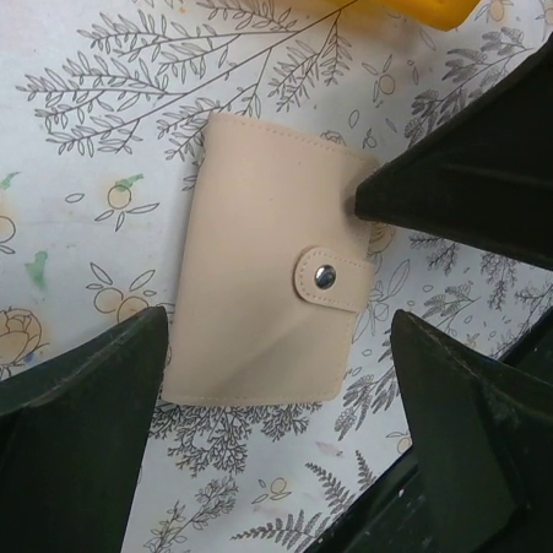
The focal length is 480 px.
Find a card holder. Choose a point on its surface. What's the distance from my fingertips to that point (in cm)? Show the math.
Where the fingertips would meet: at (278, 321), depth ≈ 14.9 cm
Card holder: at (264, 296), depth ≈ 17.9 cm
Ahead = object depth - fingertip depth = 17.9 - 14.9 = 3.0 cm
Right of the fingertips ≈ -0.5 cm
Down from the fingertips ≈ -0.6 cm
Straight-line distance = sqrt(ahead^2 + right^2 + down^2) = sqrt(3.0^2 + (-0.5)^2 + (-0.6)^2) = 3.1 cm
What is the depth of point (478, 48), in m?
0.248
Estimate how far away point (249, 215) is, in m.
0.173
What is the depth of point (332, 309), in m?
0.194
